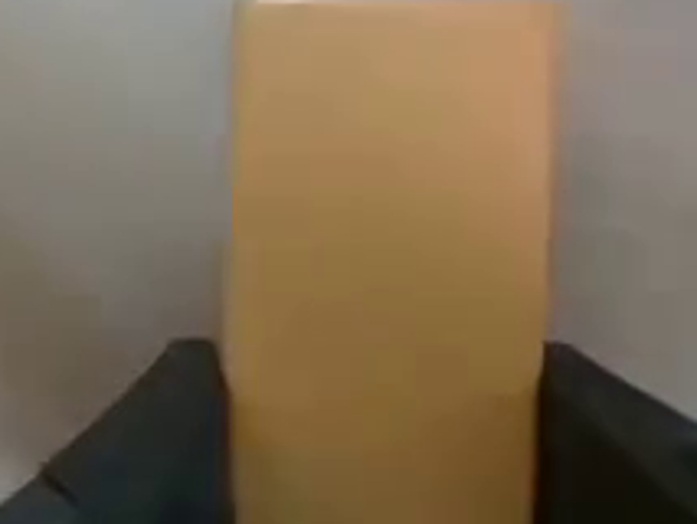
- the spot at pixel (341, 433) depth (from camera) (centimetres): 9.7
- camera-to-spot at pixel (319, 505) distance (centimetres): 9.8
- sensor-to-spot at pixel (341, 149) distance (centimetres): 9.5
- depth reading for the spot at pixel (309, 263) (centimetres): 9.6
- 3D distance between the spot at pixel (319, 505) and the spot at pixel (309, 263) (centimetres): 2.2
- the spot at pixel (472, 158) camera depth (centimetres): 9.6
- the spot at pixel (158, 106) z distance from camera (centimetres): 11.0
